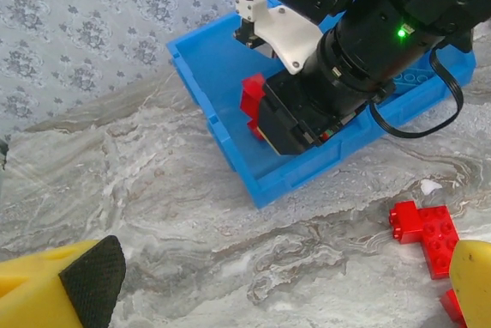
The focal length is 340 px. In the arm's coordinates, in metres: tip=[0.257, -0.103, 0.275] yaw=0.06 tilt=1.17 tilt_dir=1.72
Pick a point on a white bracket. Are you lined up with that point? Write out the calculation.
White bracket: pixel (287, 33)
Going straight down, the gripper lands: below the picture
Offset right in the picture: about -0.008 m
Offset up in the picture: about 0.215 m
Picture right, in the arm's axes = (cos(yaw), sin(yaw)) = (cos(0.06), sin(0.06)) = (0.998, 0.060)
Picture up, in the arm's axes = (-sin(yaw), cos(yaw)) = (-0.060, 0.998)
Move = offset right * picture right + offset up * picture up = -0.008 * (0.998, 0.060) + 0.215 * (-0.060, 0.998) = (-0.021, 0.214) m
Target = tip + move = (0.257, -0.103) + (-0.021, 0.214) = (0.236, 0.111) m
Length of the move = sqrt((-0.021)^2 + 0.214^2) = 0.215 m
Lined up (within 0.02 m)? 0.215 >= 0.02, so no
